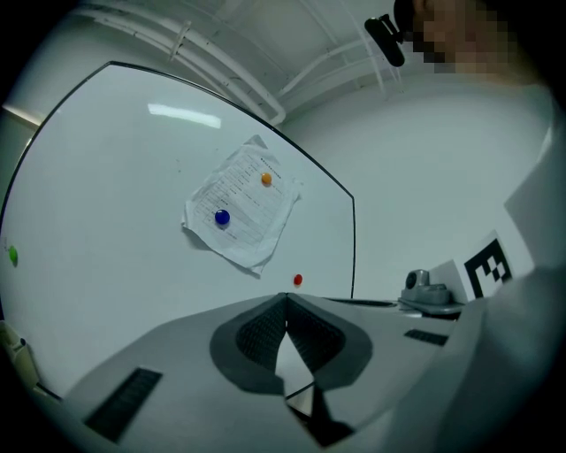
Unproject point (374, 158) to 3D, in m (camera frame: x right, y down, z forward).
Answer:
(0.733, -0.555, 0.892)

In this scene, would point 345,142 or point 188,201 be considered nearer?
point 188,201

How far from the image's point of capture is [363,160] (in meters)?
0.952

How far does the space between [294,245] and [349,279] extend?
38.0cm

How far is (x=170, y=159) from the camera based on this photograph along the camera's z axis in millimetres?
197

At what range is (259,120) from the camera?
0.357 metres

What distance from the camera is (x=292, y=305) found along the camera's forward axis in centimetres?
10.0

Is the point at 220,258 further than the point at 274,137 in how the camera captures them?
No

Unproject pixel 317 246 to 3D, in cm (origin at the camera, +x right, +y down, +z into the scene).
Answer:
(10.9, 6.4, 43.0)

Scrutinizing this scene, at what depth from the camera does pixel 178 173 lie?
0.679ft

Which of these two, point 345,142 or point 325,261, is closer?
point 325,261

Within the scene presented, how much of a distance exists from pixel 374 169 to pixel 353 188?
0.232 m

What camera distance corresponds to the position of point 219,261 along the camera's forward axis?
239 mm

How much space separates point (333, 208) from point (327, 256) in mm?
208

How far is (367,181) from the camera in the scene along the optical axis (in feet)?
2.918

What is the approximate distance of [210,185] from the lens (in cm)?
24.3

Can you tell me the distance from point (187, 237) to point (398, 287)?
97.8 centimetres

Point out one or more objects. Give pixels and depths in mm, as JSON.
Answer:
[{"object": "red magnet", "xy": [296, 280], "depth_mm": 349}]
